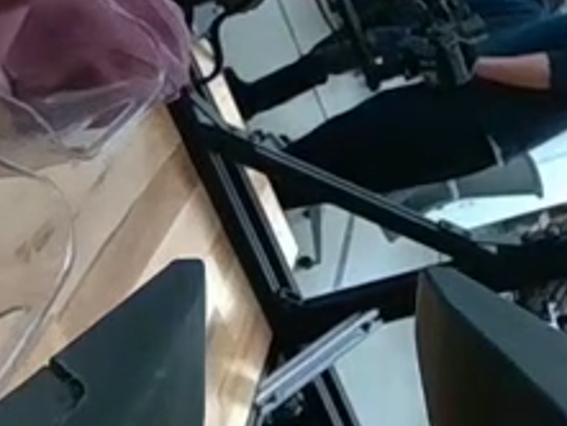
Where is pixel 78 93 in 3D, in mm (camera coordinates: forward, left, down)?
(548, 137, -80)

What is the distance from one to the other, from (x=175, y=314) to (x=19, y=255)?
0.44 metres

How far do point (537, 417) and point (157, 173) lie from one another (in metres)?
0.75

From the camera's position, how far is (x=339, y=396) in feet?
3.46

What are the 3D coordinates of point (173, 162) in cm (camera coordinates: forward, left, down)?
(85.1, 11.4, -5.2)

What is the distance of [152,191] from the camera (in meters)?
0.79

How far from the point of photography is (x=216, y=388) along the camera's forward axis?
2.584 ft

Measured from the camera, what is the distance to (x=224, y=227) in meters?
0.94

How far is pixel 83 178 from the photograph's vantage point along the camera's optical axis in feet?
2.16

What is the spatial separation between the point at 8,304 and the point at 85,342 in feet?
1.39

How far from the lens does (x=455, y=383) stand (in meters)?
0.09

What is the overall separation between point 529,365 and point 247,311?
85.8 centimetres

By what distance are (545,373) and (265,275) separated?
2.952ft

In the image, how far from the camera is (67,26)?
55.1cm

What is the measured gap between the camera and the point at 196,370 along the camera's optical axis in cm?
9.5

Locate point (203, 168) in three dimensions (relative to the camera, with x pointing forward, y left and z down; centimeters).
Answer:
(92.1, 8.9, -5.1)

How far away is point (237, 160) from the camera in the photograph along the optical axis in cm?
92.4
